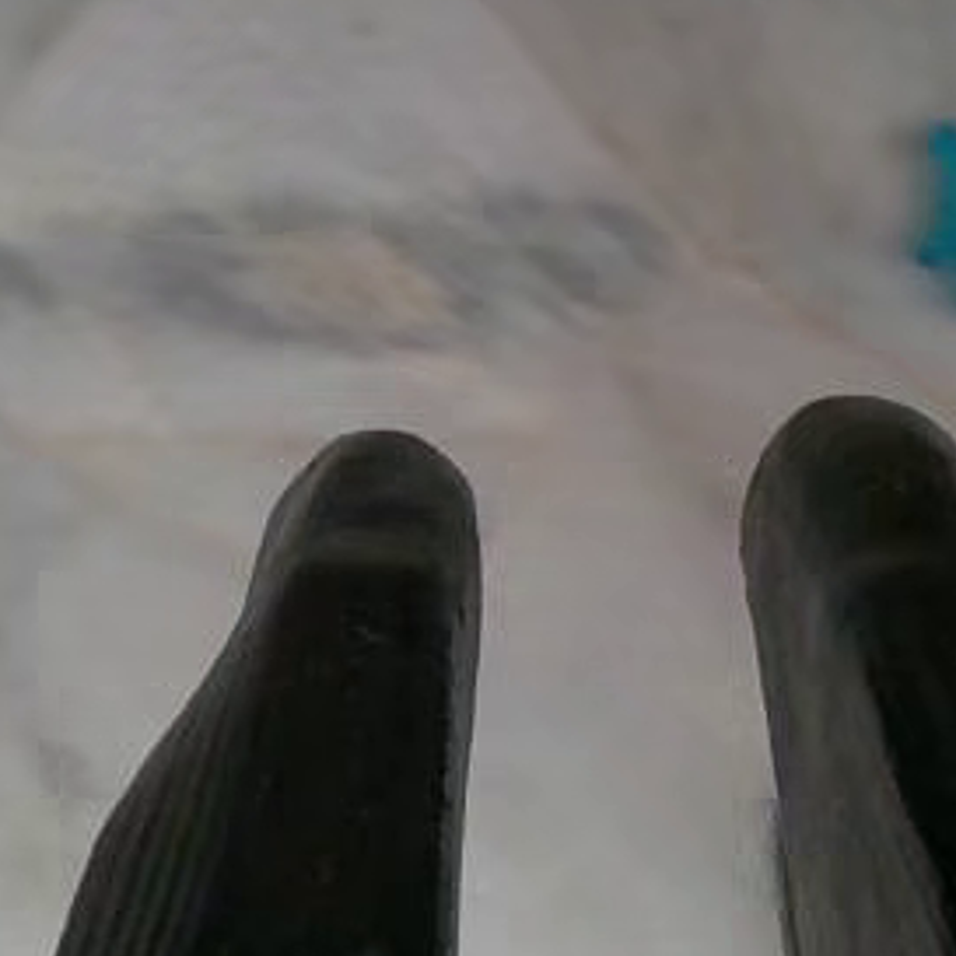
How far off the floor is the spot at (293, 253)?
It's 0.000 m up.
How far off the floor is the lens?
It's 0.639 m up.
